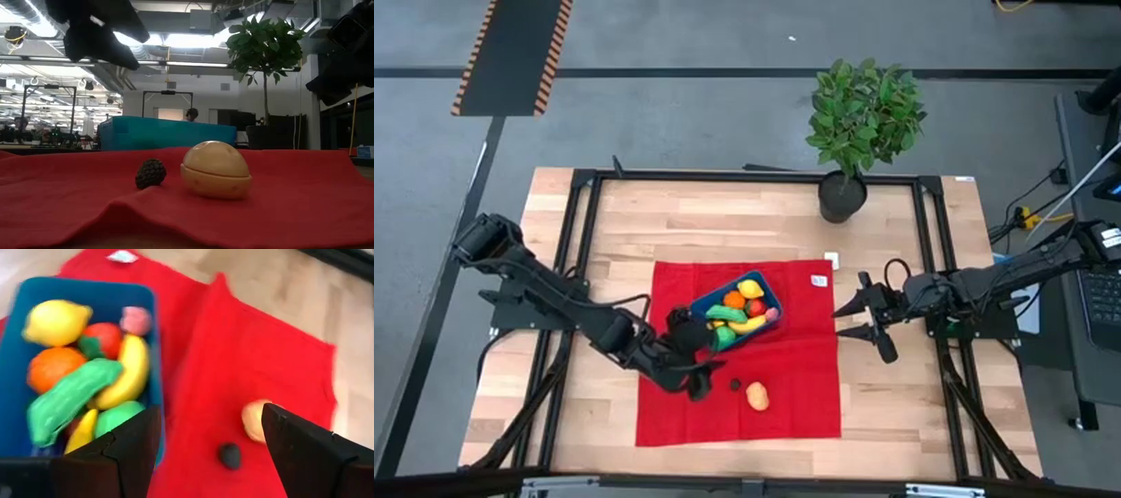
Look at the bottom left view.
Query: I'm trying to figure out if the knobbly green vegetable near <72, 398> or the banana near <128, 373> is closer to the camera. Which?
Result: knobbly green vegetable
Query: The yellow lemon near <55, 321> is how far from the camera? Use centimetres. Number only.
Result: 20.5
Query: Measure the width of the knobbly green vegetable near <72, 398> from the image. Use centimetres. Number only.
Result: 2.8
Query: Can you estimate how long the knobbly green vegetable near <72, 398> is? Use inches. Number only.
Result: 3.3
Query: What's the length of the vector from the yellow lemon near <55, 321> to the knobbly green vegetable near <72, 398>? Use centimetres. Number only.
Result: 7.8
